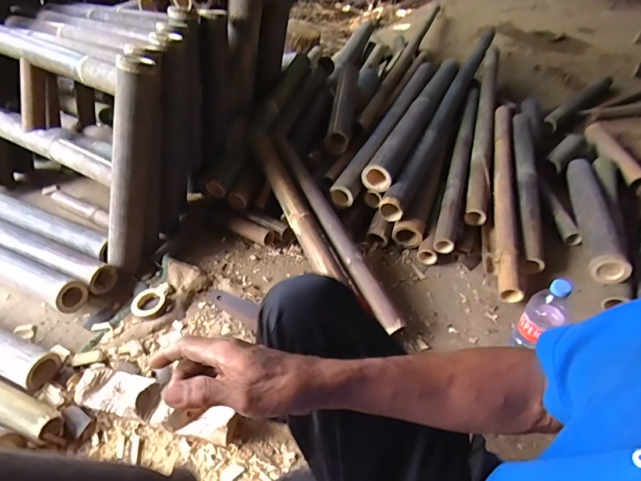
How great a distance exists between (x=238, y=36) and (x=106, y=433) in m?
1.01

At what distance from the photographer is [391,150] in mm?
1100

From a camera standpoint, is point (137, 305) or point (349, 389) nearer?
point (349, 389)

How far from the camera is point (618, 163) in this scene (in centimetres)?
110.6

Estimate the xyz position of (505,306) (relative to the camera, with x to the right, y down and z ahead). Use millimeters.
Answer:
(411, 145, 876)

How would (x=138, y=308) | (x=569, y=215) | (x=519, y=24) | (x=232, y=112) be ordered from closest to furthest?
(x=138, y=308) → (x=569, y=215) → (x=232, y=112) → (x=519, y=24)

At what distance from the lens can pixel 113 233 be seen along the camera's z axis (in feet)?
2.94

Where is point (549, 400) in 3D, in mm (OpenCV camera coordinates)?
(208, 145, 358)

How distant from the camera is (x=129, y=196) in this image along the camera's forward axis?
34.44 inches

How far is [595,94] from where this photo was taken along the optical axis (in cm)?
138.3

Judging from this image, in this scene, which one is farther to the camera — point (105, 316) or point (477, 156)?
point (477, 156)

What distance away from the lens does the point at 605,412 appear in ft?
0.91

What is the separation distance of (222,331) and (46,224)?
555 mm

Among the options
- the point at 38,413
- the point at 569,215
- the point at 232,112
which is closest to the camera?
the point at 38,413

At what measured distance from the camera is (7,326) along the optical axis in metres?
0.86

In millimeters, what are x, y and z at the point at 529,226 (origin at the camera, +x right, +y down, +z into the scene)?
(503, -34, 951)

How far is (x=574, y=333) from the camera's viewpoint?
0.35 m

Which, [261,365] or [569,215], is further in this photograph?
[569,215]

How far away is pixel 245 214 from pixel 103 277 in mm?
376

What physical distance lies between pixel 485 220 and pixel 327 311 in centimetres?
72.3

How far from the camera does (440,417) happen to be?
36.9 cm

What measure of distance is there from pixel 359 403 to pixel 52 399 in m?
0.65

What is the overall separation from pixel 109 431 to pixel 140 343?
17.7cm
